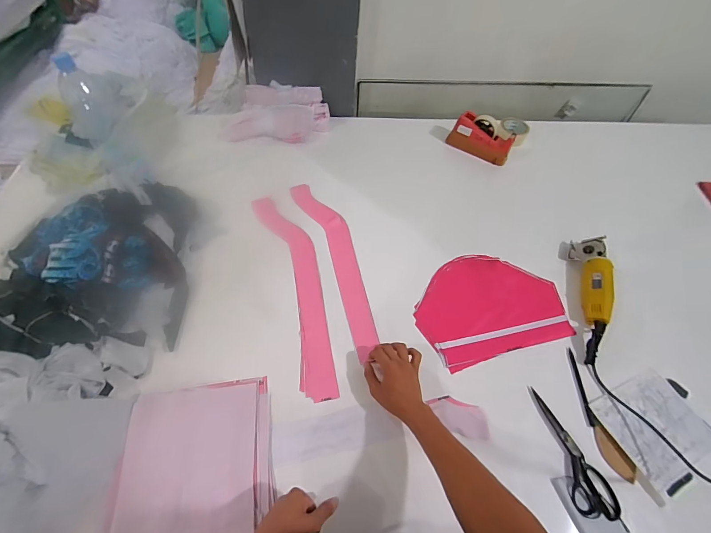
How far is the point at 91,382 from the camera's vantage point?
58.8cm

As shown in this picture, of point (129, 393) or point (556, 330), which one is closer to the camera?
point (129, 393)

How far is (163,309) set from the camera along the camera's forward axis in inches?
27.51

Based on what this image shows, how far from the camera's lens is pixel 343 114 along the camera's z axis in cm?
115.4

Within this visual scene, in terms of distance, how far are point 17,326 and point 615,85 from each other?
211.2 cm

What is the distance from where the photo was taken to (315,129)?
108.7 centimetres

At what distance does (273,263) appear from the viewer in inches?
31.07

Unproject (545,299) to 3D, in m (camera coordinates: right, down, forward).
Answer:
(0.464, 0.080, 0.795)

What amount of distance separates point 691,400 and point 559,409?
876 mm

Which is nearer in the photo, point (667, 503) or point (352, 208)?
point (667, 503)

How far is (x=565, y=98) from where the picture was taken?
4.626 feet

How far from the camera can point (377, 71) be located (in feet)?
4.125

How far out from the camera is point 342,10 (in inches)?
36.28

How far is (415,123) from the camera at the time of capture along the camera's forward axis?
3.706ft

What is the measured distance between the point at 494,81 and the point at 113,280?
1526 millimetres

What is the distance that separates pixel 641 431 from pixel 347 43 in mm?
1212

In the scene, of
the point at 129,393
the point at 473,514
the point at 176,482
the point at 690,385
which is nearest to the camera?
the point at 473,514

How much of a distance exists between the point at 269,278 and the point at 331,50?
738mm

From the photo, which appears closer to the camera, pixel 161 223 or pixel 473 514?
pixel 473 514

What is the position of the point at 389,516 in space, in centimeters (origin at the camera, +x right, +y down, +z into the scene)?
(5.7, 41.8, 54.3)

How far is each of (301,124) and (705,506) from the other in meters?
1.256

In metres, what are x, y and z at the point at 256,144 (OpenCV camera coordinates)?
(-0.320, -0.395, 1.051)

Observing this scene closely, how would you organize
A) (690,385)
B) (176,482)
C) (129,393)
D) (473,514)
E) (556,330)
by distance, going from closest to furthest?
(473,514) → (176,482) → (129,393) → (556,330) → (690,385)
